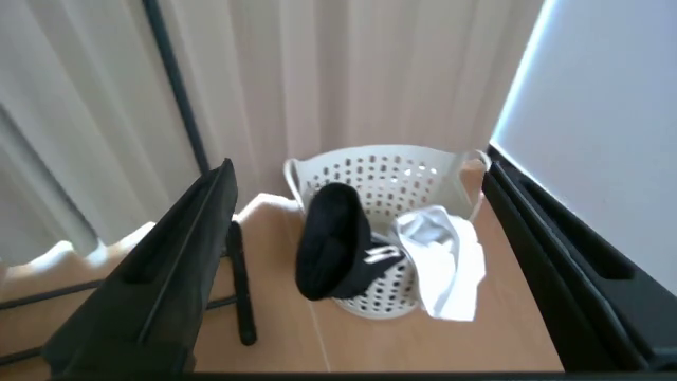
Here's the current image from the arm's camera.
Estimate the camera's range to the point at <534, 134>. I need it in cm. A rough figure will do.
Approx. 117cm.

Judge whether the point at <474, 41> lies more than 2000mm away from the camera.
No.

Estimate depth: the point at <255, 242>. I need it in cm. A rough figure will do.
Approx. 112cm.

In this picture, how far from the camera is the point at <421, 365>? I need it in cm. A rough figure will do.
Approx. 84cm.

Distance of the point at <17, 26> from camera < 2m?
Yes.

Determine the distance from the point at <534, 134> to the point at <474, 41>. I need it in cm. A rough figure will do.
Approx. 39cm.

